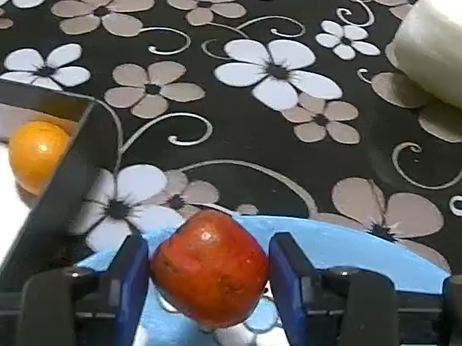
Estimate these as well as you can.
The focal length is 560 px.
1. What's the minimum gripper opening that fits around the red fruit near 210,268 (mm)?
Best guess: 28 mm.
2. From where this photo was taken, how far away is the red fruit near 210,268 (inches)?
5.2 in, roughly.
